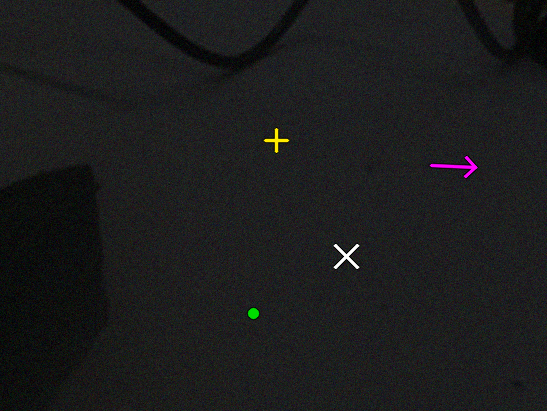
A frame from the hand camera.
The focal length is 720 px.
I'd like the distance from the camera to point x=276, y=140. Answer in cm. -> about 31.4 centimeters
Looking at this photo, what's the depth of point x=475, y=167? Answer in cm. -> about 28.5 centimeters
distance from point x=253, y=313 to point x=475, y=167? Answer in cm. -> about 11.8 centimeters
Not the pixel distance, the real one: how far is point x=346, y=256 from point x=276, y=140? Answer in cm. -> about 8.8 centimeters
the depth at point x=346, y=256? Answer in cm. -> about 24.1 centimeters
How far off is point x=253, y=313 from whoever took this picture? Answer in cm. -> about 22.0 centimeters
